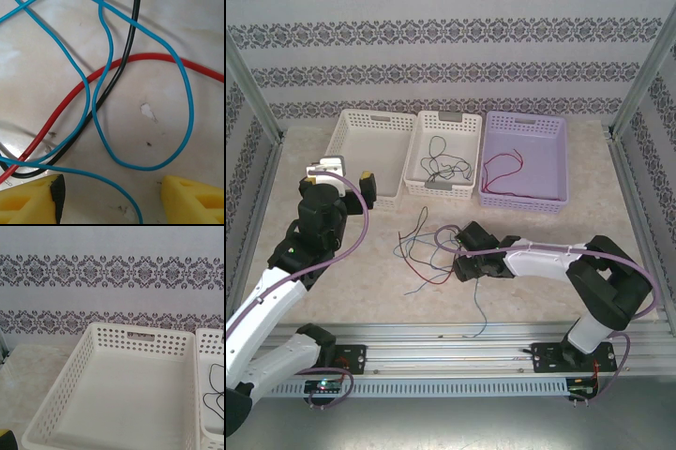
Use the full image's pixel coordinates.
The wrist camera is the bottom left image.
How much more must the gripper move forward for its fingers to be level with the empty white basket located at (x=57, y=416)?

11 inches

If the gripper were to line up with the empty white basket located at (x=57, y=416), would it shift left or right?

Left

